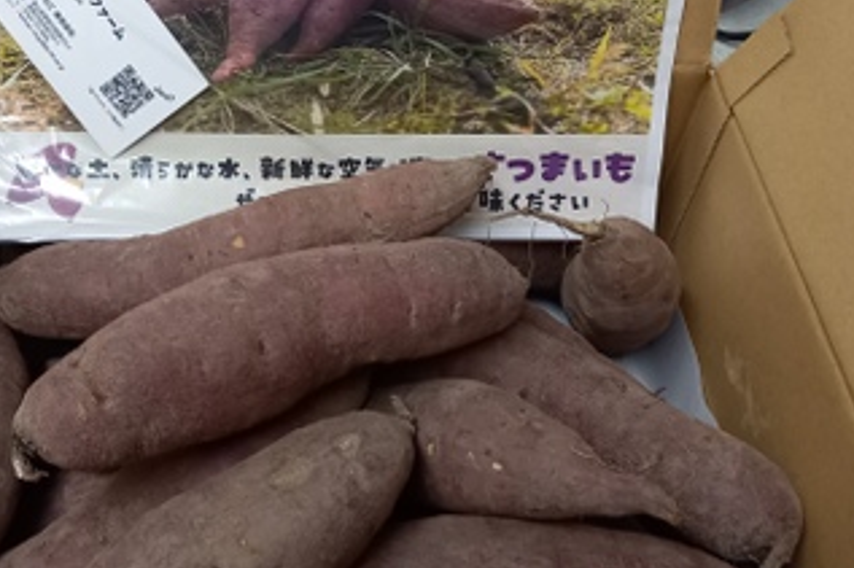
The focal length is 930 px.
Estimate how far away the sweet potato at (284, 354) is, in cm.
32.4
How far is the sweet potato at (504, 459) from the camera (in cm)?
32.2
